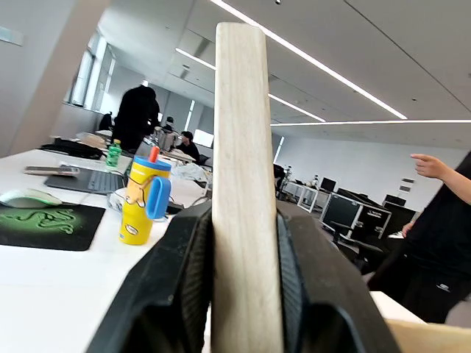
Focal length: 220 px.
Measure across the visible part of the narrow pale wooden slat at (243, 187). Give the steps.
True span ~ 2.2 cm
Edge pixels: (213, 187), (274, 187)
Span in pixels = 274 - 213 = 61 px
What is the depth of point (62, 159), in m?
1.065
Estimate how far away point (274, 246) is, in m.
0.073
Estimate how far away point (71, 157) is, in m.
1.175
